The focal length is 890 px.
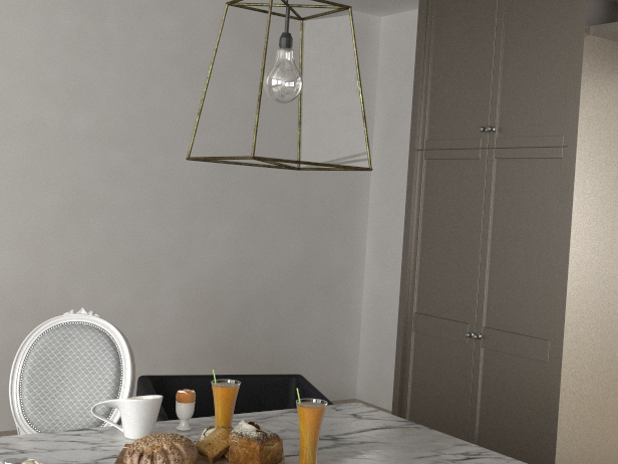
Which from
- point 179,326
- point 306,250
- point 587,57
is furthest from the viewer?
point 306,250

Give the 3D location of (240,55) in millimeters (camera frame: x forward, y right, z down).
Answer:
(4964, -380, -979)

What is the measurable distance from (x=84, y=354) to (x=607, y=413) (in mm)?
2206

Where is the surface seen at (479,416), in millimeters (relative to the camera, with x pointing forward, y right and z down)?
(3931, 756, 819)

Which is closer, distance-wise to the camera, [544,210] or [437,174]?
[544,210]

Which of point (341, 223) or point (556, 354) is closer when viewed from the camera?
point (556, 354)

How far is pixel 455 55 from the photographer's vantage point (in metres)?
4.14

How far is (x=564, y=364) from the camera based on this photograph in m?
3.51

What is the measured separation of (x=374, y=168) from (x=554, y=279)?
6.79ft

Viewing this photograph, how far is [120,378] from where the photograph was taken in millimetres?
2634

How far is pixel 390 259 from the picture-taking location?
17.4 ft

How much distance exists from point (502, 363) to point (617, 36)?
1446mm

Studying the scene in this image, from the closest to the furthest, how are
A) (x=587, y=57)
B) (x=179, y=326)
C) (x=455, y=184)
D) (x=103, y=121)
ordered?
(x=587, y=57), (x=455, y=184), (x=103, y=121), (x=179, y=326)

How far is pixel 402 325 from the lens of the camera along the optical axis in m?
4.35

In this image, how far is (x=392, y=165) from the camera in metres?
5.32

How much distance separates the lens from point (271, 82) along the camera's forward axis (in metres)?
1.97

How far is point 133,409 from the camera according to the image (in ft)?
7.18

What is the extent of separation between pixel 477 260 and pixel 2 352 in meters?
2.30

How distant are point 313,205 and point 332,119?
3212 millimetres

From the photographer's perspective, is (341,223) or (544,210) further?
(341,223)

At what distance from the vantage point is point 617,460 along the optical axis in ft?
12.3

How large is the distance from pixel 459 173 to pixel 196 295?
1.67 metres

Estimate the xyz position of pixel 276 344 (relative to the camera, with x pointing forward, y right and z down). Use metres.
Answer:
(5.21, -0.19, 0.66)
